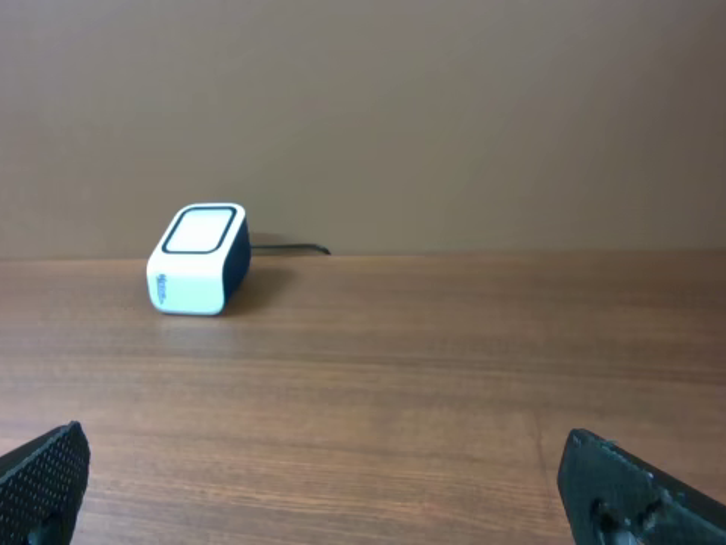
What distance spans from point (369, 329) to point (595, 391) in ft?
0.642

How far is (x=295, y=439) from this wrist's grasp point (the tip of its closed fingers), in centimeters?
27.1

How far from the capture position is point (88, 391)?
0.408m

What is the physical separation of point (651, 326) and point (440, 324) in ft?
0.605

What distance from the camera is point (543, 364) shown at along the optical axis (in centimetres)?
41.5

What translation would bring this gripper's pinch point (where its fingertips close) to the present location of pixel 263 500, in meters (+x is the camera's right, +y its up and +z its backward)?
(-0.054, -0.108, -0.208)

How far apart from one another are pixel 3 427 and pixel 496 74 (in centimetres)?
56.8

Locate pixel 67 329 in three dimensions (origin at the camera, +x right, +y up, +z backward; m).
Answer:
(-0.322, -0.062, -0.507)

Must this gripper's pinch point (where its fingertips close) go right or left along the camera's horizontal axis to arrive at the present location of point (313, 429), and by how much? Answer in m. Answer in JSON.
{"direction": "left", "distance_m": 0.029}

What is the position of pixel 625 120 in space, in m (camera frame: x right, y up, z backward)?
(0.278, 0.162, -0.541)

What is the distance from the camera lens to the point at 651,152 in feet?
1.817

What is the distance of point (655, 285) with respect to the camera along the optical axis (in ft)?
1.719

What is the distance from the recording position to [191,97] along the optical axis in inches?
22.37

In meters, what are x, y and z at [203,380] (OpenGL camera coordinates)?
(-0.139, -0.094, -0.416)

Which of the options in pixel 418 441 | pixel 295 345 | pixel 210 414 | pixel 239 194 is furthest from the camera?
pixel 239 194

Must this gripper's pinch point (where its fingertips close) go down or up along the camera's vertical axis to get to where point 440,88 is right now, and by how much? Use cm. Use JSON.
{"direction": "up", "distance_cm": 23.5}

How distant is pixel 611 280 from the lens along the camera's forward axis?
1.769 feet

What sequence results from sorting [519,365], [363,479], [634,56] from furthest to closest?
[634,56], [519,365], [363,479]

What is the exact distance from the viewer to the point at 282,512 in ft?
0.965

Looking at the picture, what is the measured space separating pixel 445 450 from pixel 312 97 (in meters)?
0.405

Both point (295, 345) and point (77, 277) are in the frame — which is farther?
point (77, 277)

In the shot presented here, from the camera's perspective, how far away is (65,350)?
0.470 m

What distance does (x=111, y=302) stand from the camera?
1.841ft

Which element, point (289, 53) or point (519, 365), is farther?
point (289, 53)

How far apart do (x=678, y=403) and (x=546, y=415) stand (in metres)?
0.094

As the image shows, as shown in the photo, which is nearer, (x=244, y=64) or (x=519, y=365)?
(x=519, y=365)

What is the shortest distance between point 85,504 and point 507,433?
0.934 ft
